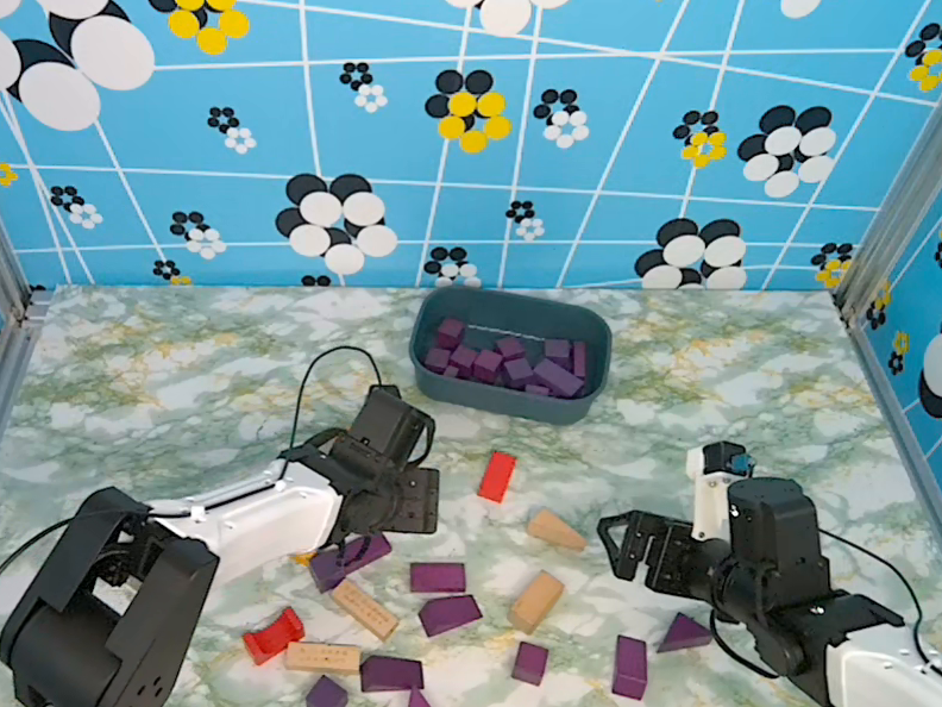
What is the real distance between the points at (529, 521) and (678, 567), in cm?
22.2
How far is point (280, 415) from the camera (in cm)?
110.3
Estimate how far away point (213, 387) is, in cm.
113.4
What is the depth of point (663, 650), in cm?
90.2
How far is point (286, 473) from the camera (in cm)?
67.0
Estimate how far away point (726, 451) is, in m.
0.796
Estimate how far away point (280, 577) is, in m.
0.964
